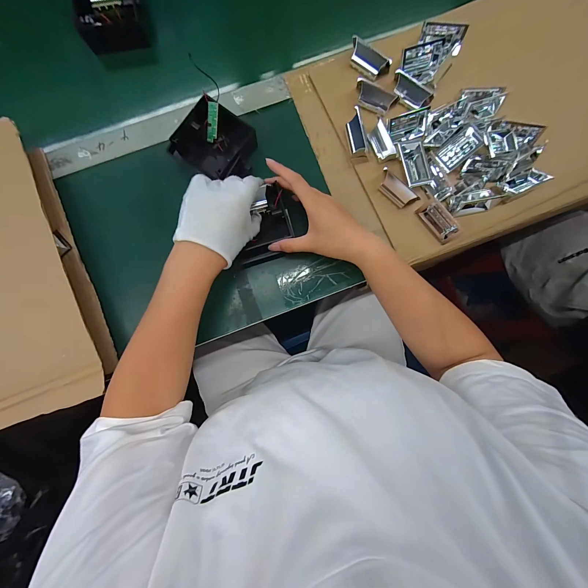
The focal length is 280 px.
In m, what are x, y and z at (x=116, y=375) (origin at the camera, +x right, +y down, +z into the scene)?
(-0.204, 0.094, 0.319)

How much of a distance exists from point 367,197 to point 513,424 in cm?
31.7

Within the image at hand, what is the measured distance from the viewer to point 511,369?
0.32m

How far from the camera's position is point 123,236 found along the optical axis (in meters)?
0.41

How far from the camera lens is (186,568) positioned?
181 millimetres

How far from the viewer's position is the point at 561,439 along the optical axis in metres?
0.22

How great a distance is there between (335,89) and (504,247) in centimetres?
60.0

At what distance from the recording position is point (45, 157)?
15.62 inches

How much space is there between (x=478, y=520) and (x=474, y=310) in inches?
45.40

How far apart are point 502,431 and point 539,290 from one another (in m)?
0.60

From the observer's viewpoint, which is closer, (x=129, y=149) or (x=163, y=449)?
(x=163, y=449)

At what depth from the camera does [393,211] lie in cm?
40.6

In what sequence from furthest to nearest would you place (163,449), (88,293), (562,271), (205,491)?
(562,271), (88,293), (163,449), (205,491)

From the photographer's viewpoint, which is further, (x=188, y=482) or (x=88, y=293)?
(x=88, y=293)

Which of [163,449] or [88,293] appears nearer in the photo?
[163,449]

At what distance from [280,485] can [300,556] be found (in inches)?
1.72

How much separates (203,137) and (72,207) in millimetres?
214

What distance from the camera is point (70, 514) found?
9.28 inches

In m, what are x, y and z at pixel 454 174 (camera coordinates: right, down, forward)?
(0.240, -0.178, 0.413)

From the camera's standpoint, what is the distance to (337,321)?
0.60m

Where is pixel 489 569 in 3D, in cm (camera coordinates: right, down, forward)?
(11.2, 15.9, 16.0)

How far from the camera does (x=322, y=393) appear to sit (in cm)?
28.2

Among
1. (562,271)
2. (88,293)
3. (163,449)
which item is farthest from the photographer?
(562,271)
